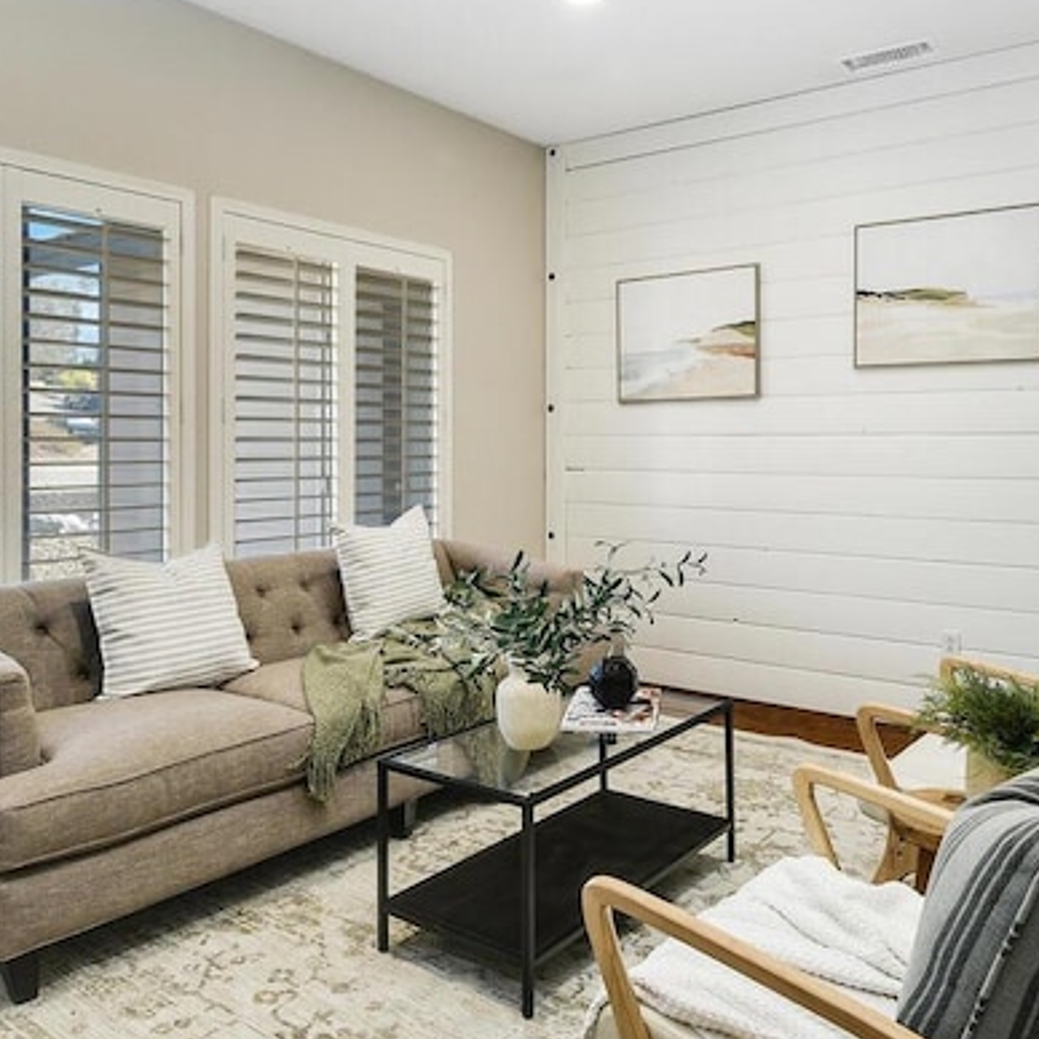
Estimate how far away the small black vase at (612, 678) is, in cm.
275.4
